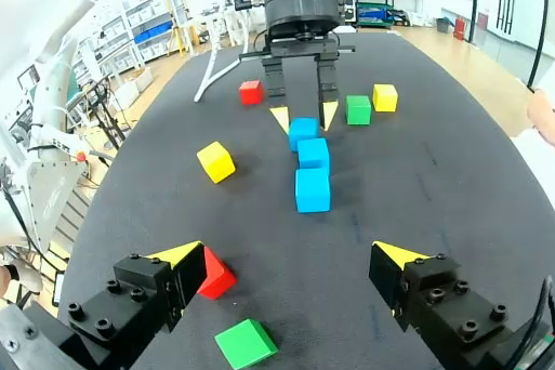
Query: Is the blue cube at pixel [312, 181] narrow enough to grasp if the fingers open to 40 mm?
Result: Yep
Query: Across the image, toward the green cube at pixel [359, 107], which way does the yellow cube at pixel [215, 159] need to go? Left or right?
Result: Right
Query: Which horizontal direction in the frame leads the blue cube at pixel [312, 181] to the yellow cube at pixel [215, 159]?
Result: Left
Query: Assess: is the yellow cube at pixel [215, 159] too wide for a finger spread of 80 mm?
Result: Nope
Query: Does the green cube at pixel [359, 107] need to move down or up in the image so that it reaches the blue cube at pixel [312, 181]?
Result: Down
